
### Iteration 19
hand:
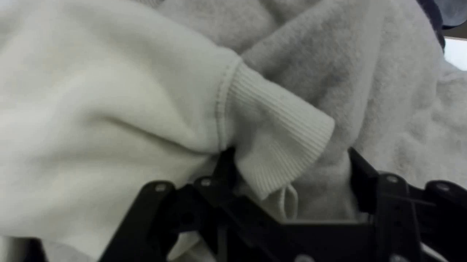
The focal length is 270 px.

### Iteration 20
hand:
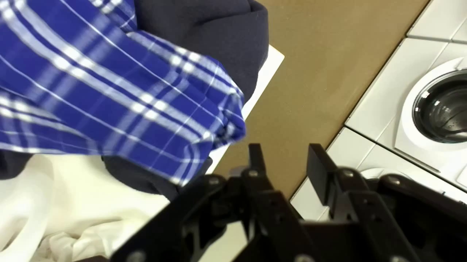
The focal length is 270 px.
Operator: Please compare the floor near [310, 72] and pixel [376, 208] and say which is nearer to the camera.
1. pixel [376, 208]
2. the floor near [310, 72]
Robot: 1
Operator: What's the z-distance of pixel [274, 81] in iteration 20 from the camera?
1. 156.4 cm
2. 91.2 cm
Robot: 1
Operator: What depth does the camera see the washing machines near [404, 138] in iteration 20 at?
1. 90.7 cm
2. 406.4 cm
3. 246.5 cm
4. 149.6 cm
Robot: 4
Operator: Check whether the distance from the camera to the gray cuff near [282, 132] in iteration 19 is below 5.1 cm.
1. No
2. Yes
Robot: 1
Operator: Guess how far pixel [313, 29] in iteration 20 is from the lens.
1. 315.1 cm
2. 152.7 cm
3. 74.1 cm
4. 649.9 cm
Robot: 2
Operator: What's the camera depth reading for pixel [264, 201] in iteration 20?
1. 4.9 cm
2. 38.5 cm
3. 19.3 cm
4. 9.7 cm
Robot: 4
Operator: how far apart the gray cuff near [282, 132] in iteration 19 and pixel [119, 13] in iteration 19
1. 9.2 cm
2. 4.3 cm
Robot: 1
